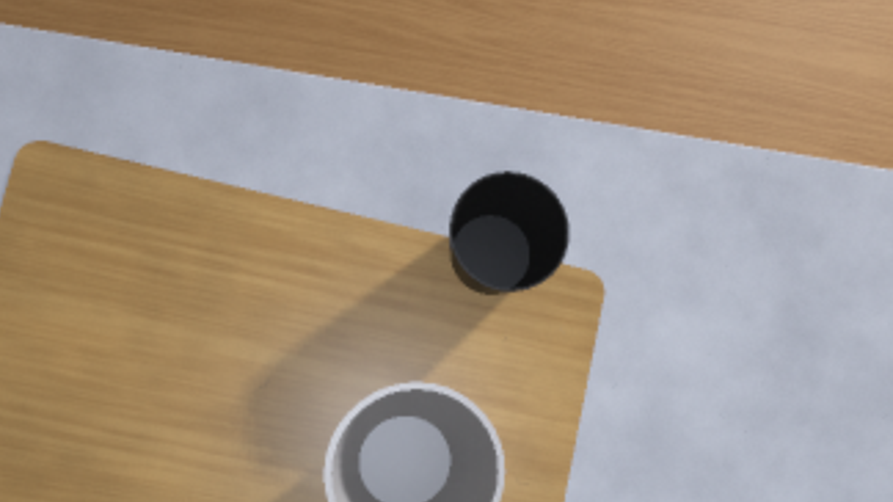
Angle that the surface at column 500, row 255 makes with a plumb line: 90 degrees
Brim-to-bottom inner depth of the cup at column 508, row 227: 6.7 cm
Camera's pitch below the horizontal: 79 degrees
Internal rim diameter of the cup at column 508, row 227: 5.6 cm
